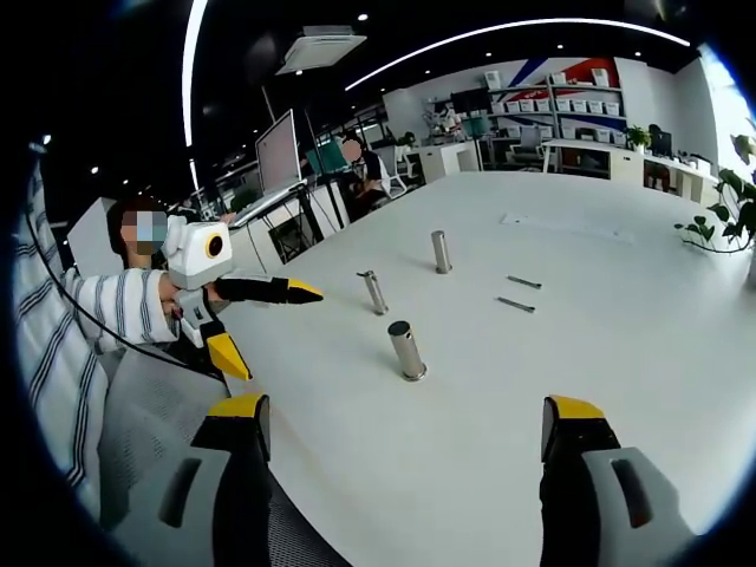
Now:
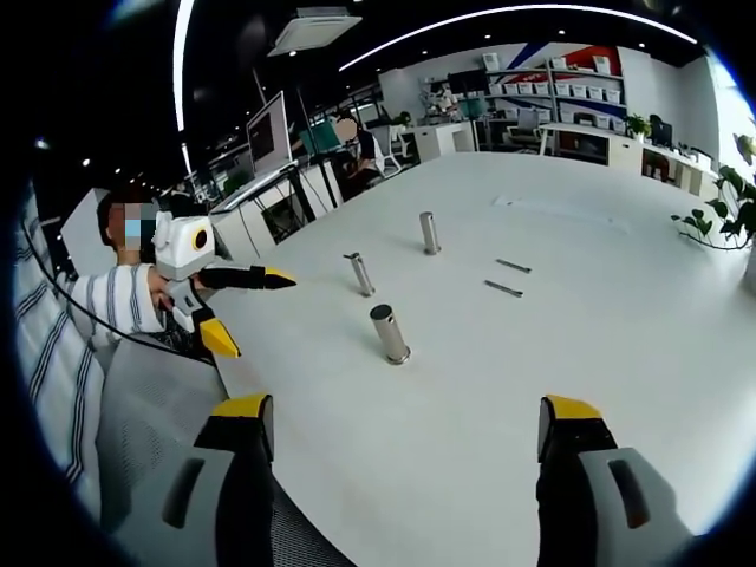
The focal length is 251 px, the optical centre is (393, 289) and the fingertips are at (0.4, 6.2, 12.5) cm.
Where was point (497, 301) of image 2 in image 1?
[509, 317]
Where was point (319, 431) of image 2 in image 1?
[333, 448]
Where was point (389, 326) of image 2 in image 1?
[406, 342]
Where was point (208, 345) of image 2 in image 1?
[216, 364]
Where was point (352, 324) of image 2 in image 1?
[367, 342]
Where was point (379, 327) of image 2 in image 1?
[397, 344]
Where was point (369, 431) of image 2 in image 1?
[385, 448]
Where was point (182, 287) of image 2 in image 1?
[194, 297]
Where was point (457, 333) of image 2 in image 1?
[472, 349]
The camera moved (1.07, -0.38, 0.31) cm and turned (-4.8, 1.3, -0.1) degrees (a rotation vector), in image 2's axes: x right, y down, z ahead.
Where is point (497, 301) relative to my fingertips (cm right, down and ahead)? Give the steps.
Match in image 1: (509, 317)
Lens distortion: small
Corrected for the turn = (509, 317) rotated by (4.8, -1.3, 0.1) degrees = (501, 296)
Parallax in y = 296 - 301 = -5 px, too small to triangulate
Estimated depth ~ 27.5 cm
Right of the camera ~ 12.0 cm
Down from the camera ~ 1.5 cm
Offset = (right, down, depth) - fingertips = (12.0, 1.5, 27.5) - (0.4, 6.2, 12.5) = (11.6, -4.7, 15.0) cm
Between the fingers? no
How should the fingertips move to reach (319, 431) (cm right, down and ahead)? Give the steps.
Match in image 1: (333, 448)
Lens distortion: too large to triangulate
Estimated depth ~ 20.1 cm
Right of the camera ~ -7.0 cm
Down from the camera ~ 13.4 cm
Offset = (right, down, depth) - fingertips = (-7.0, 13.4, 20.1) - (0.4, 6.2, 12.5) = (-7.4, 7.2, 7.6) cm
Between the fingers? no
